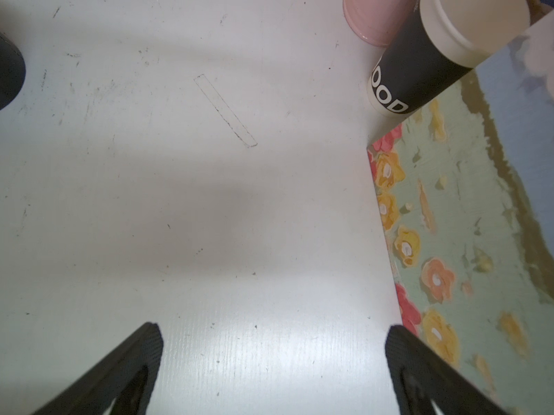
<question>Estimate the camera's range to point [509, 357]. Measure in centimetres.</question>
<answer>14.6</answer>
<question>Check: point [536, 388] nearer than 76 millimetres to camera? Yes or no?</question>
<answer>no</answer>
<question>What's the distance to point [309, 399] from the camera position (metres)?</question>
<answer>0.215</answer>
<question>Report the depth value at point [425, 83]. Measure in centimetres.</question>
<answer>21.7</answer>
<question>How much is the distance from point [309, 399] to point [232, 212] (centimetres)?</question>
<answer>17.9</answer>
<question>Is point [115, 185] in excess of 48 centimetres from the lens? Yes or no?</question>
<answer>no</answer>
